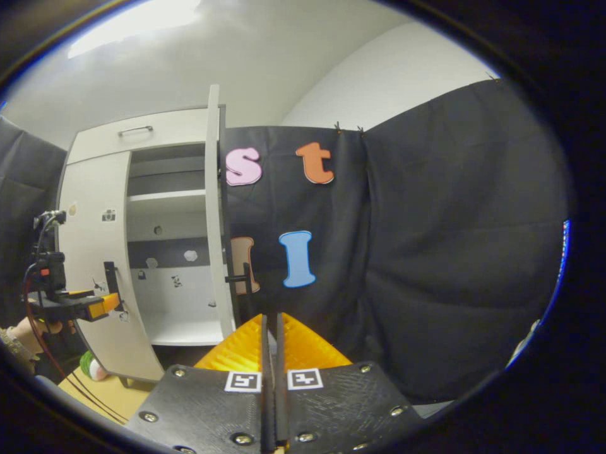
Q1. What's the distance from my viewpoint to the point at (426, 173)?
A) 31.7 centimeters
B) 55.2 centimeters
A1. B) 55.2 centimeters

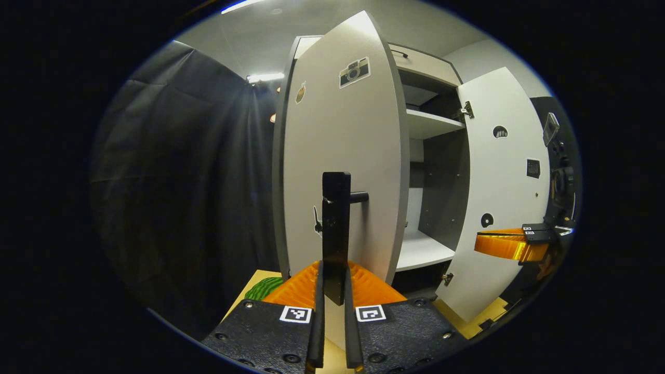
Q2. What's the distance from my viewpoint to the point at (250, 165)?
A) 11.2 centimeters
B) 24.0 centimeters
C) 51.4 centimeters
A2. B) 24.0 centimeters

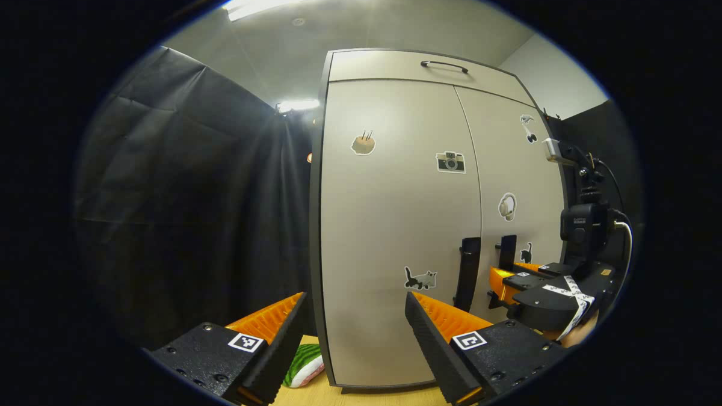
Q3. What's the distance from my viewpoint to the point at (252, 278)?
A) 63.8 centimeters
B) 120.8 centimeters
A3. A) 63.8 centimeters

